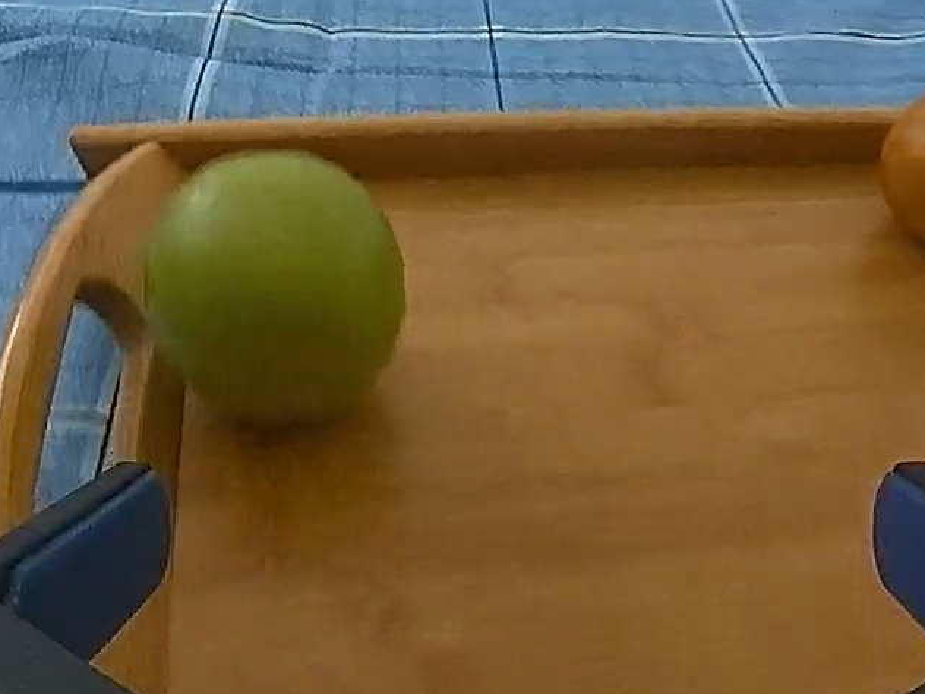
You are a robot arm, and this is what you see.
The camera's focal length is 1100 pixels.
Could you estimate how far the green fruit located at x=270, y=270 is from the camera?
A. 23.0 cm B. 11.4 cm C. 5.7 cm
A
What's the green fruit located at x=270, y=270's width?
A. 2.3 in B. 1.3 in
A
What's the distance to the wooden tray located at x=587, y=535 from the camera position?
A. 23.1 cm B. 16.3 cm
A
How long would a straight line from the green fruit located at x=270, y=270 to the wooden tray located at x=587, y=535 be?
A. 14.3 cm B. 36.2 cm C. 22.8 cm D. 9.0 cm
D
